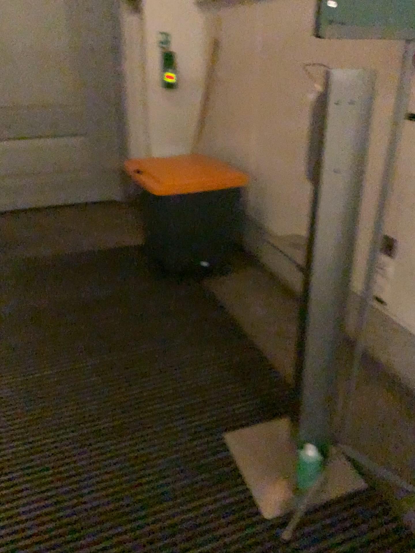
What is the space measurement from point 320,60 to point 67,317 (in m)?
1.86

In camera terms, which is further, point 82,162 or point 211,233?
point 82,162

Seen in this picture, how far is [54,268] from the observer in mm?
3152

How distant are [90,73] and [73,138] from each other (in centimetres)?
60

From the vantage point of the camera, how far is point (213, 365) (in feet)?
7.30

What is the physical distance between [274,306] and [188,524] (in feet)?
4.78

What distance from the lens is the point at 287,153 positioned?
2564 mm

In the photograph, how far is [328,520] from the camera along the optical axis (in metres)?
1.50

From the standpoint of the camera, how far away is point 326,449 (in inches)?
68.7

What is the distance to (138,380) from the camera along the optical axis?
2.11 metres

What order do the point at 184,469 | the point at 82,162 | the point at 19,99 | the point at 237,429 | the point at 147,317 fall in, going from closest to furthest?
the point at 184,469 < the point at 237,429 < the point at 147,317 < the point at 19,99 < the point at 82,162

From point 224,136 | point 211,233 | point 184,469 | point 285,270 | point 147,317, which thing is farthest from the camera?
point 224,136

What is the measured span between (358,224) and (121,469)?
1.40m

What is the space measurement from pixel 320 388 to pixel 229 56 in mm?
2338

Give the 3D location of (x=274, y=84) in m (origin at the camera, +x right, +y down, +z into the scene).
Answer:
(0.38, -1.04, 2.58)

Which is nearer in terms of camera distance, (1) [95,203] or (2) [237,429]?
(2) [237,429]

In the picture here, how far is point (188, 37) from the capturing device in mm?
3492

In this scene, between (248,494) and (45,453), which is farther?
(45,453)

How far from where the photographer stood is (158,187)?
2662mm

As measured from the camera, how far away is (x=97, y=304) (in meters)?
2.71

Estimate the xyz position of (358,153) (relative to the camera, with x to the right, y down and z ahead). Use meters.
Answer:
(0.41, -0.32, 1.26)

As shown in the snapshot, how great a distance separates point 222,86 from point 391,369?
7.02 ft

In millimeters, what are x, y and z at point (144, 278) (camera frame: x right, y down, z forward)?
(-404, 54, 3031)
